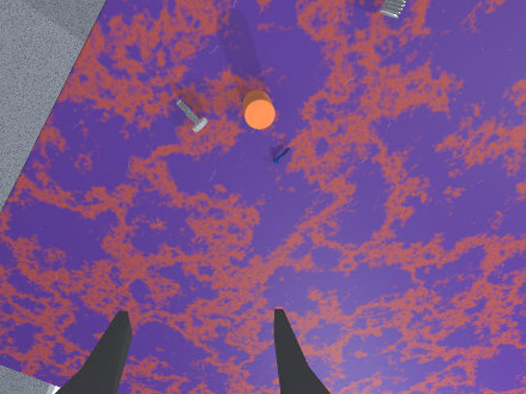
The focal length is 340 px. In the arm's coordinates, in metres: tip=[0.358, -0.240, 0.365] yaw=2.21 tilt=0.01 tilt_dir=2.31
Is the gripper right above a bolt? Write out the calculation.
Bolt: at (192, 116)
Where the gripper would land: (218, 111)
Offset right in the image ~ -0.030 m
Offset up in the image ~ -0.002 m
Image right, in the arm's axes = (cos(yaw), sin(yaw)) = (cos(2.21), sin(2.21)) = (-0.597, 0.803)
Image up, in the arm's axes = (-sin(yaw), cos(yaw)) = (-0.803, -0.597)
Move = offset right * image right + offset up * image up = -0.030 * (-0.597, 0.803) + (-0.002) * (-0.803, -0.597) = (0.020, -0.023) m
Goal = tip + move = (0.358, -0.240) + (0.020, -0.023) = (0.378, -0.263) m
Length of the move = sqrt(0.020**2 + (-0.023)**2) = 0.030 m
Lined up (within 0.02 m)? 0.030 >= 0.02, so no
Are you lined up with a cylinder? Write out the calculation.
Cylinder: at (258, 109)
Where the gripper would land: (218, 111)
Offset right in the image ~ 0.042 m
Offset up in the image ~ 0.013 m
Image right, in the arm's axes = (cos(yaw), sin(yaw)) = (cos(2.21), sin(2.21)) = (-0.597, 0.803)
Image up, in the arm's axes = (-sin(yaw), cos(yaw)) = (-0.803, -0.597)
Move = offset right * image right + offset up * image up = 0.042 * (-0.597, 0.803) + 0.013 * (-0.803, -0.597) = (-0.036, 0.026) m
Goal = tip + move = (0.358, -0.240) + (-0.036, 0.026) = (0.322, -0.214) m
Length of the move = sqrt((-0.036)**2 + 0.026**2) = 0.044 m
Lined up (within 0.02 m)? 0.044 >= 0.02, so no
